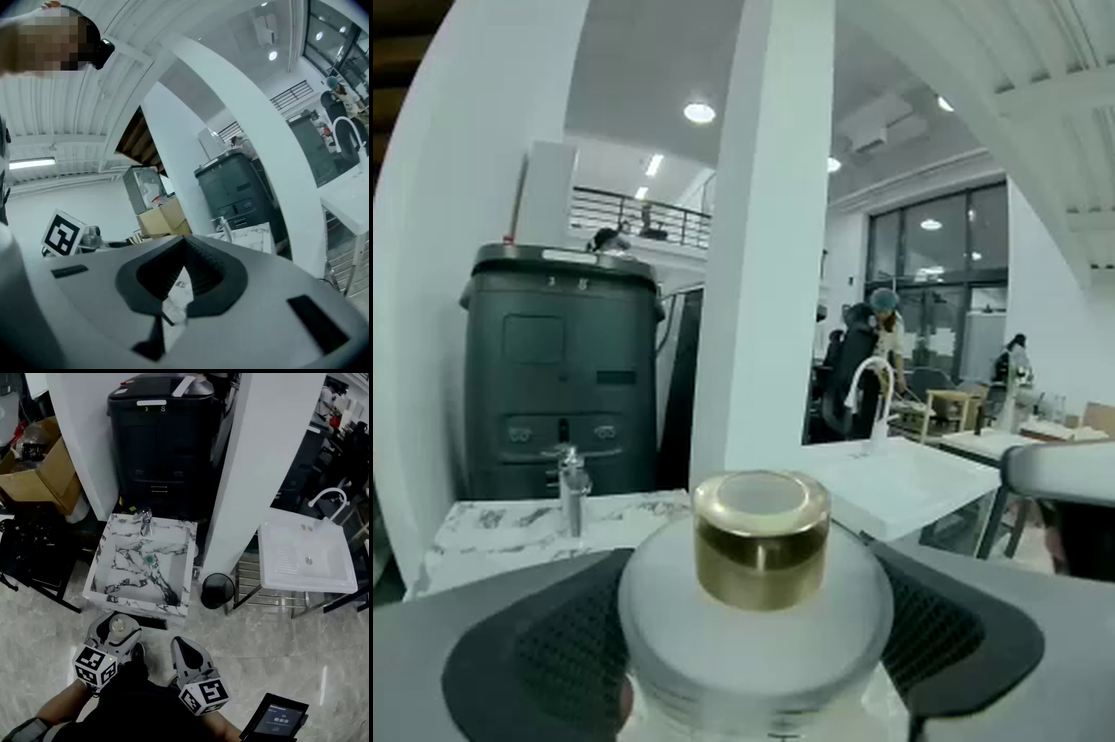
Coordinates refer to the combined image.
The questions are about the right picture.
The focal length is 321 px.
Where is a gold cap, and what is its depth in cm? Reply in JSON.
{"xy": [760, 545], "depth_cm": 6.0}
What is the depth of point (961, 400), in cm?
177.1
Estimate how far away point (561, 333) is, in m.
0.759
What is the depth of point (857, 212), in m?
6.505
